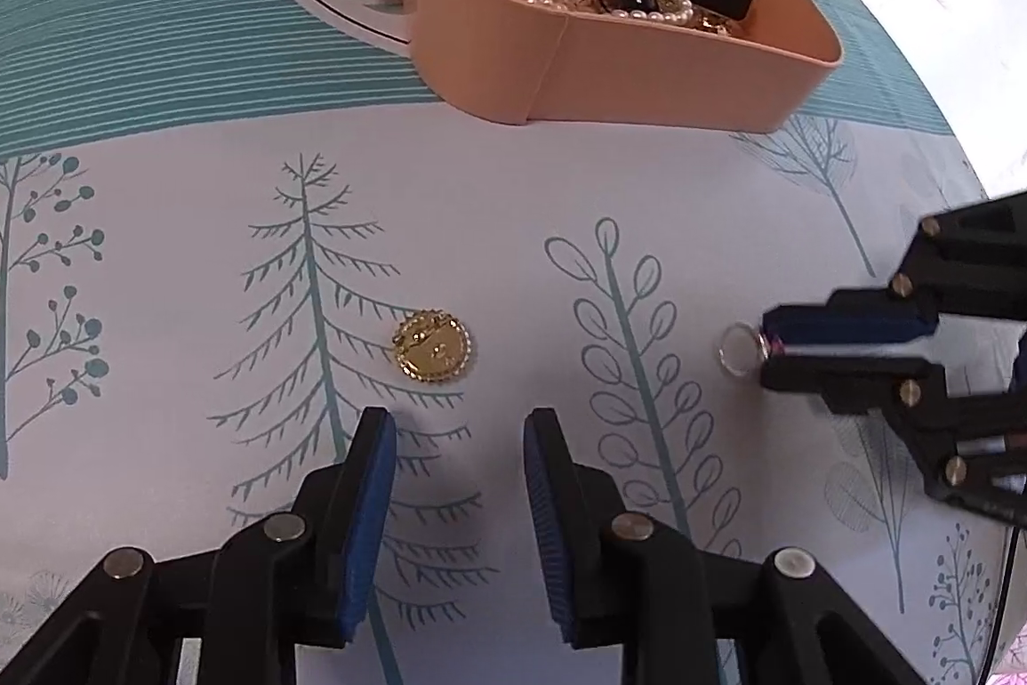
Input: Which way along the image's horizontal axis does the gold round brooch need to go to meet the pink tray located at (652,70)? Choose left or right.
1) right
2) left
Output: 1)
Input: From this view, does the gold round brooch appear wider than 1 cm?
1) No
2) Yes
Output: 2)
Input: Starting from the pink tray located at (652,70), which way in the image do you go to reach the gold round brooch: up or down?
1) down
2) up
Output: 1)
